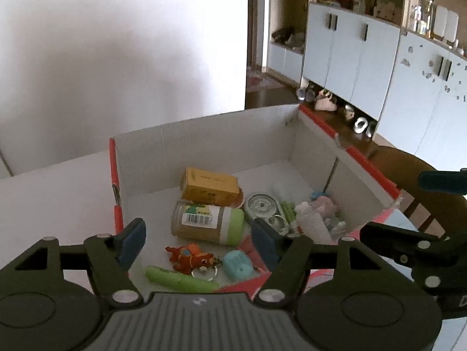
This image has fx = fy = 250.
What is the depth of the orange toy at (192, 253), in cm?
27.9
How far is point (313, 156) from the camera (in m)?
0.33
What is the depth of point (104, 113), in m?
1.04
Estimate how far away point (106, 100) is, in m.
1.01
